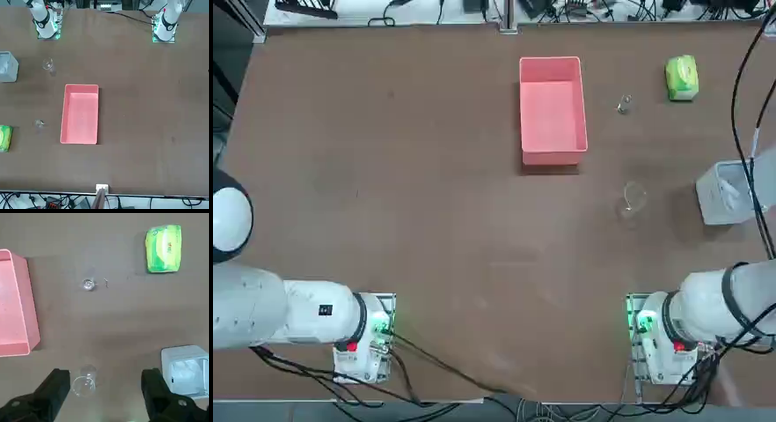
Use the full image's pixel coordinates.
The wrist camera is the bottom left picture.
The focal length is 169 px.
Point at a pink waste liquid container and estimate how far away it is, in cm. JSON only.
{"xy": [4, 304], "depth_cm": 59.9}
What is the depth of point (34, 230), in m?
0.55
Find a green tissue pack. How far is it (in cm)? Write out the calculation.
Position in the image: (163, 248)
Edge pixels: (162, 225), (164, 272)
Apparent span = √((164 − 162)² + (272 − 225)²) = 47 px
Real span ≈ 14.1 cm
Distance from the camera = focal length × real span / apparent span = 169 × 14.1 / 47 = 50.7 cm
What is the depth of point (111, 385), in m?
0.67
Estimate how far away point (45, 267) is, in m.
0.58
